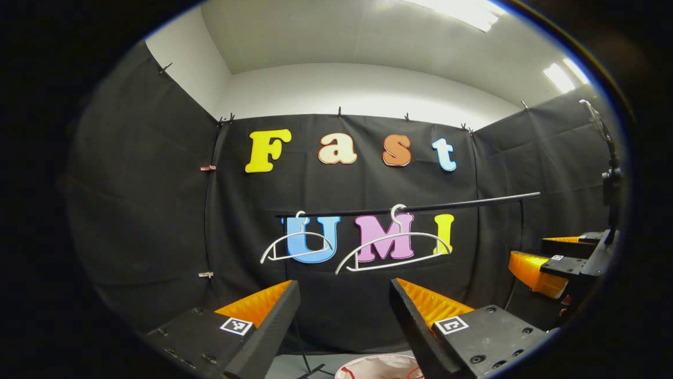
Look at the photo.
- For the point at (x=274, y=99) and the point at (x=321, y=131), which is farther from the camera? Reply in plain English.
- The point at (x=274, y=99) is farther.
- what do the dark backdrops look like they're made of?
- black fabric
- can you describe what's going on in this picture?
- it's a fisheye view of a space closed off with black curtains, with colorful letters spelling "fast umi" on the back one. two white hangers hang from a dark rod, and a gripper with orange and black fingers reaches in from the bottom. another orange and black gripper shows on the right.
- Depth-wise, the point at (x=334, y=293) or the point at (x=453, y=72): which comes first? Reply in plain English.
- Closer: the point at (x=334, y=293)
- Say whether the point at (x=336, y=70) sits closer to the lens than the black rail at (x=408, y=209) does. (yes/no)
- no
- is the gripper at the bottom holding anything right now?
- nothing that i can see
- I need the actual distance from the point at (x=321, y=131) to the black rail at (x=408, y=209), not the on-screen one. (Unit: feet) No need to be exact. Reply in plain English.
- 3 feet
